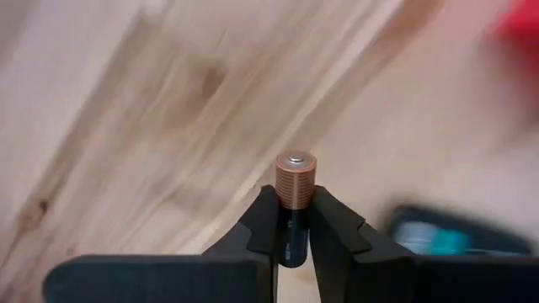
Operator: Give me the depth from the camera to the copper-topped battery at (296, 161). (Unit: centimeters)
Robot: 9.9
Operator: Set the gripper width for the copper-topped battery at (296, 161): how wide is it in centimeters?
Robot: 1.3
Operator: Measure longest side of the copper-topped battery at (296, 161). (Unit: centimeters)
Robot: 2.2
